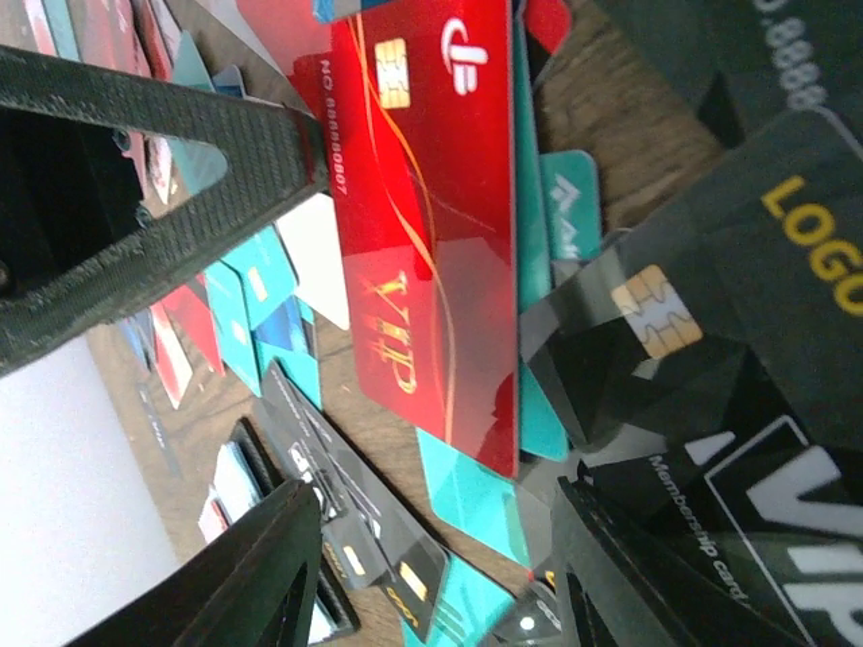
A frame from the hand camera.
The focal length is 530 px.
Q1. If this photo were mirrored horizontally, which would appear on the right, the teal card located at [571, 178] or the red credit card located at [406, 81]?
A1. the red credit card

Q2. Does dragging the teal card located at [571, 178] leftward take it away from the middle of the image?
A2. no

